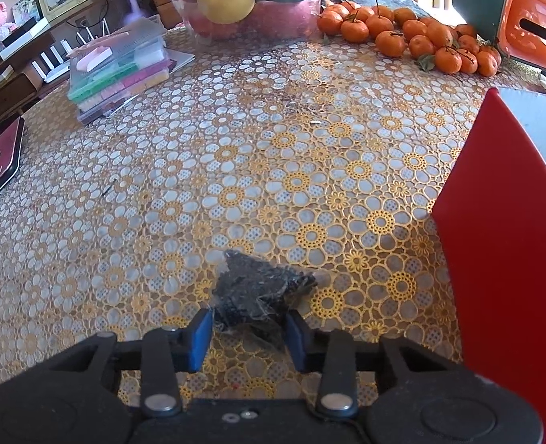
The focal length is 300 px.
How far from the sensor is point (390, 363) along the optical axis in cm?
6.8

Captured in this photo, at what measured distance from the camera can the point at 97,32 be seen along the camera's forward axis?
4.123ft

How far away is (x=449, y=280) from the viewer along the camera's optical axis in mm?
168

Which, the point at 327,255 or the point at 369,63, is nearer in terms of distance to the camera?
the point at 327,255

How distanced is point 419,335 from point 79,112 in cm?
41.6

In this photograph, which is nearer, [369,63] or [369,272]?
[369,272]

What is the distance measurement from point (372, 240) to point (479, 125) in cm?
10.2

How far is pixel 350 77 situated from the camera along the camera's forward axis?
28.3 cm

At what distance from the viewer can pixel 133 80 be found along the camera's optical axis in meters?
0.30

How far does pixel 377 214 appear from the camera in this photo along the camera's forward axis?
0.653ft

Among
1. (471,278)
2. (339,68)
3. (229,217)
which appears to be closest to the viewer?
(471,278)

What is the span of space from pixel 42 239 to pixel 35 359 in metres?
0.12

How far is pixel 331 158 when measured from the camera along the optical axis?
229 mm

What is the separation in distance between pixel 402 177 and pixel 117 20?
5.853 ft

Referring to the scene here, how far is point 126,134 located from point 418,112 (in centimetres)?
29.5

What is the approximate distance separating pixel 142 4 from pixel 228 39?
1297 millimetres

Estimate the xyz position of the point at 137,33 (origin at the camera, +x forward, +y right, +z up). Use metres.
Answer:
(0.320, -0.177, 0.264)

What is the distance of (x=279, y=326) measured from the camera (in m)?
0.14

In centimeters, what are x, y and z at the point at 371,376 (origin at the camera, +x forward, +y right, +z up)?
(14.0, 5.5, -8.2)

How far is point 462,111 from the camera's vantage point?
24.6 centimetres

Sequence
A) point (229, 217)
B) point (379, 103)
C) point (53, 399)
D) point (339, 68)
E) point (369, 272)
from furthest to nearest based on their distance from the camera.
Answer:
point (339, 68) → point (379, 103) → point (229, 217) → point (369, 272) → point (53, 399)

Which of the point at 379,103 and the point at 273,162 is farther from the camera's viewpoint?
the point at 379,103

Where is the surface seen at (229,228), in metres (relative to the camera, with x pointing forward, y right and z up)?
(0.208, -0.030, -0.004)
